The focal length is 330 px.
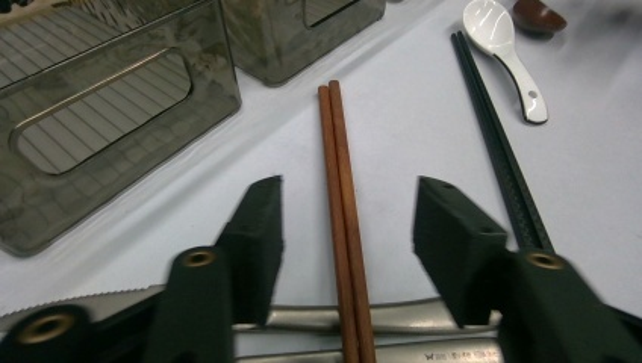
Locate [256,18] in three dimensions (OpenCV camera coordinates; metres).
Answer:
(-0.040, -0.101, 0.203)

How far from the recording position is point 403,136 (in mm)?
214

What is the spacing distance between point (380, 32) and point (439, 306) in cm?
23.8

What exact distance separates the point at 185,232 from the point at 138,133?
0.06 m

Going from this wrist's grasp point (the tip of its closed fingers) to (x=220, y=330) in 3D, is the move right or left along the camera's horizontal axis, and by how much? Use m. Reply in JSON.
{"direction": "left", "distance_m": 0.025}

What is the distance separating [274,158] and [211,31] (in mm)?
78

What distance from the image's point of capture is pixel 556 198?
0.19 metres

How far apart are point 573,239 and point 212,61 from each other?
218 millimetres

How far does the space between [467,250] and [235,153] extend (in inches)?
6.34

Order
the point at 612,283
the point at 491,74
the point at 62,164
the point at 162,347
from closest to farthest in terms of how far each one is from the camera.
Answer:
the point at 162,347 < the point at 612,283 < the point at 62,164 < the point at 491,74

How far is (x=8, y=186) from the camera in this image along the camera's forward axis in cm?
13.5

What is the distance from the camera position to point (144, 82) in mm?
241

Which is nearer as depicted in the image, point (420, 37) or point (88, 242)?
point (88, 242)

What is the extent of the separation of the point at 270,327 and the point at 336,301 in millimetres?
32

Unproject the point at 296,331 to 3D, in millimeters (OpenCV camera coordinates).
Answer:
(-11, 64, 140)

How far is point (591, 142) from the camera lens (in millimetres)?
213

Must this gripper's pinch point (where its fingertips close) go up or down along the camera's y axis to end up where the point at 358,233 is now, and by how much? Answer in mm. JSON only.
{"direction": "down", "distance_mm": 19}

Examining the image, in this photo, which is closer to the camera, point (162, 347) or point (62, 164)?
point (162, 347)

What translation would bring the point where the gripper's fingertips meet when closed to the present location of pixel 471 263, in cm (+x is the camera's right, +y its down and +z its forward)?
(2.3, 1.0, -4.3)

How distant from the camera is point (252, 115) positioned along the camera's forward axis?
225 millimetres

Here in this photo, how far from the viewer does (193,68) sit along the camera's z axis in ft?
0.59

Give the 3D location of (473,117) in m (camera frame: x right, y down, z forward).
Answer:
(0.105, -0.044, 0.226)

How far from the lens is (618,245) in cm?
17.0

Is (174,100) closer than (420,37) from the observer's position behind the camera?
Yes

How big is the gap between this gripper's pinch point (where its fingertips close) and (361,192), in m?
0.07

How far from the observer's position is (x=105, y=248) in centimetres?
16.4

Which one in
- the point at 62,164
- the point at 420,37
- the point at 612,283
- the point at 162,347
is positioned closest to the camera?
the point at 162,347
